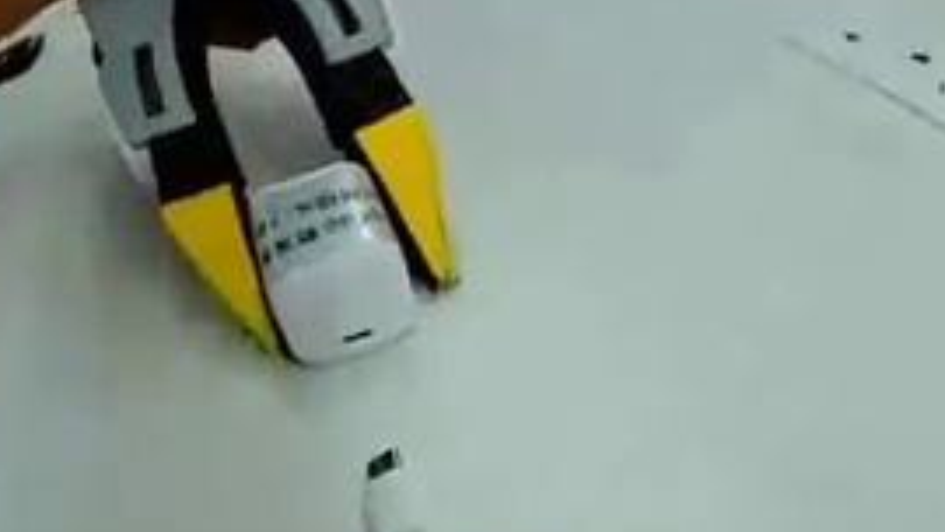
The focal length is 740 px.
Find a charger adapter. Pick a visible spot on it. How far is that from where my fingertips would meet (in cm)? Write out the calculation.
Where the fingertips would meet: pixel (469, 527), depth ≈ 12.8 cm
Charger adapter: pixel (327, 260), depth ≈ 17.9 cm
Ahead = object depth - fingertip depth = 17.9 - 12.8 = 5.1 cm
Right of the fingertips ≈ -3.1 cm
Down from the fingertips ≈ -4.7 cm
Straight-line distance = √(ahead² + right² + down²) = √(5.1² + (-3.1)² + (-4.7)²) = 7.6 cm
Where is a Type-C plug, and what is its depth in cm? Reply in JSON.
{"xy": [390, 509], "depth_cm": 14.3}
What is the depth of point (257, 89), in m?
0.371
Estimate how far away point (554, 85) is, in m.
0.304
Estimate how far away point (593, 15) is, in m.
0.360
